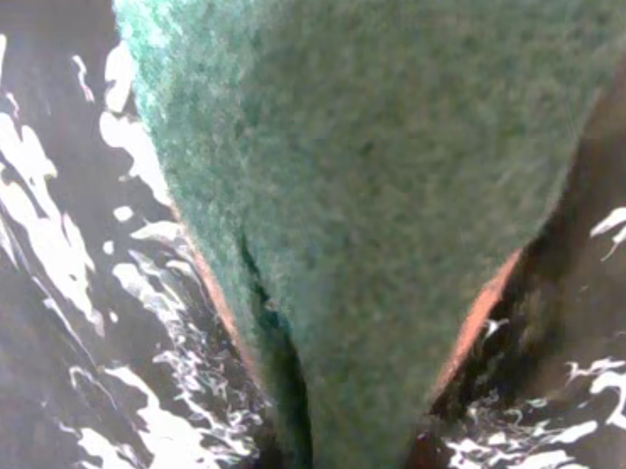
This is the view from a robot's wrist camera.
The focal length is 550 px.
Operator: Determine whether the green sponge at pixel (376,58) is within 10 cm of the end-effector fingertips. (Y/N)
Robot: Y
